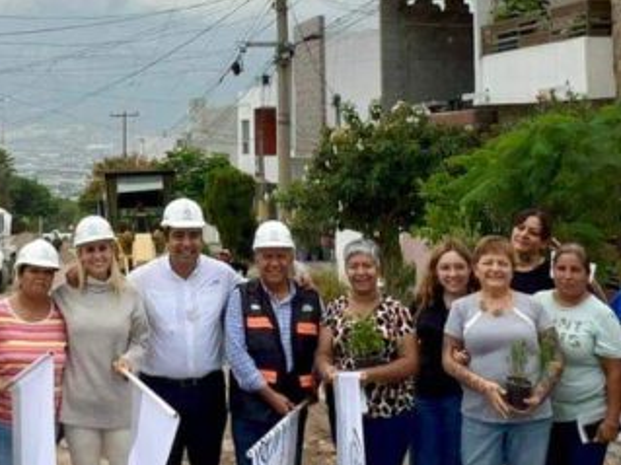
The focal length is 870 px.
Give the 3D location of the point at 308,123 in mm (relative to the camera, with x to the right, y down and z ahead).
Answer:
(-96, -4240, 34286)

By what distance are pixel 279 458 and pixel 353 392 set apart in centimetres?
47

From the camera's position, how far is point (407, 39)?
2221 cm

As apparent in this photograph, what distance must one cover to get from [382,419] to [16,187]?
7851 centimetres

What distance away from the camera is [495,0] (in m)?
16.2

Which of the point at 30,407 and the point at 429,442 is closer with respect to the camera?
the point at 30,407

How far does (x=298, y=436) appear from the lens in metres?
4.14

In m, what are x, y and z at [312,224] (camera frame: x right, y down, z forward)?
(0.03, -0.16, 18.05)

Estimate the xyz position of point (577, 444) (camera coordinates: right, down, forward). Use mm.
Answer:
(1256, 1003, 4145)

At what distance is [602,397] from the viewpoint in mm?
4101

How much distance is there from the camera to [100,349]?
154 inches

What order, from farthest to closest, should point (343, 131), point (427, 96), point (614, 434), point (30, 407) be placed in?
point (427, 96)
point (343, 131)
point (614, 434)
point (30, 407)

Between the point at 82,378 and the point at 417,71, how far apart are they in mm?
19523

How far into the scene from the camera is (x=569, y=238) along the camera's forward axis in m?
6.41

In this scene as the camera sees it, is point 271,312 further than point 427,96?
No

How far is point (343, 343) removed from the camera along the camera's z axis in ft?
13.4

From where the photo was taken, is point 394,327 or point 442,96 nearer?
point 394,327

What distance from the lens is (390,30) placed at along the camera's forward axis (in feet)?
71.9

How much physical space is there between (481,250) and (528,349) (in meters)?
0.50

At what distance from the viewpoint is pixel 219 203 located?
26.8 meters

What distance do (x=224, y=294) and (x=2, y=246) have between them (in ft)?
75.4

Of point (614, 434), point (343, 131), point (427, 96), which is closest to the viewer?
point (614, 434)

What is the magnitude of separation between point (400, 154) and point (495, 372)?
41.8ft
